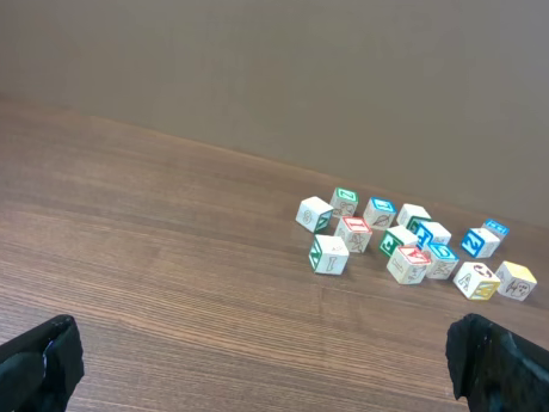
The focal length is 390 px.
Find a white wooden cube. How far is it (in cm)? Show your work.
Pixel: (314, 213)
Edges: (309, 230), (319, 198)
Apparent size = sqrt((319 - 309)^2 + (230 - 198)^2) = 34 px
Actual size ≈ 4.1 cm
Depth = focal length * actual size / apparent size = 390 * 4.1 / 34 = 47.0 cm
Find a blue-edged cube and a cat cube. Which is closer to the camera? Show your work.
Blue-edged cube: pixel (481, 243), depth ≈ 50.4 cm
Cat cube: pixel (476, 281), depth ≈ 42.1 cm
Comparison: 42.1 < 50.4
Closer to the camera: cat cube
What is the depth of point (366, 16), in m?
0.523
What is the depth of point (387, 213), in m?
0.505
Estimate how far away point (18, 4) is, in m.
0.542
